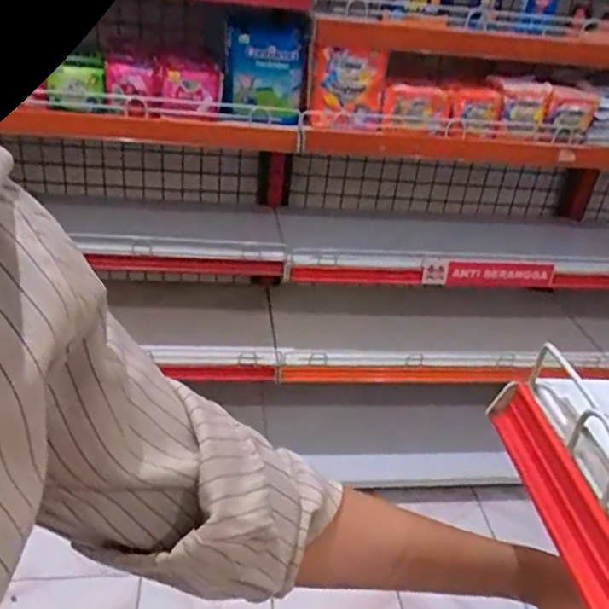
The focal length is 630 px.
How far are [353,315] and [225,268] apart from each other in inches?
25.18

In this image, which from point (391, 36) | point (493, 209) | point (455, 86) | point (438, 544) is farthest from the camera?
point (493, 209)

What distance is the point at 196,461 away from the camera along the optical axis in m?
0.321

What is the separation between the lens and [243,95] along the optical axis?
3.856 feet

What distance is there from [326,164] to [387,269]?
0.363m

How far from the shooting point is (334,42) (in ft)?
3.778

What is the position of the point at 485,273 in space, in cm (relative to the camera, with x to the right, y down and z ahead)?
(40.9, -7.0, 141.3)

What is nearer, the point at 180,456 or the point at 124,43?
the point at 180,456

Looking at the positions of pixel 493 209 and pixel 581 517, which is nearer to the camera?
pixel 581 517

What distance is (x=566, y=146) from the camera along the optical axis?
50.90 inches

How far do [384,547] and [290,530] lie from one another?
3.43 inches

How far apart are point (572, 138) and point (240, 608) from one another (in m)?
1.224

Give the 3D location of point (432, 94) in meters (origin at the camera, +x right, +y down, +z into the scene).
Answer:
(0.245, -0.404, 1.203)

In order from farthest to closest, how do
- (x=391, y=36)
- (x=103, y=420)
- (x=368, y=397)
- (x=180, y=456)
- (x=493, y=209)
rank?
1. (x=368, y=397)
2. (x=493, y=209)
3. (x=391, y=36)
4. (x=180, y=456)
5. (x=103, y=420)

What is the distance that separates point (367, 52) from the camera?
115.0cm

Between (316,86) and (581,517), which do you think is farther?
(316,86)

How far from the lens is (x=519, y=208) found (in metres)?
1.790

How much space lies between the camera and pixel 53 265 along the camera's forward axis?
0.793ft

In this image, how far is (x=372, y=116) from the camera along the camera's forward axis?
122.0 cm

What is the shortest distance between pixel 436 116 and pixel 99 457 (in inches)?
42.45

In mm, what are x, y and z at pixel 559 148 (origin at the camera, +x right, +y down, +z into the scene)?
(506, -309, 1245)

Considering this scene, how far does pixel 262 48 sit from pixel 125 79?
0.820ft

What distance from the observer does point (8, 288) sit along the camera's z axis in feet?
0.744
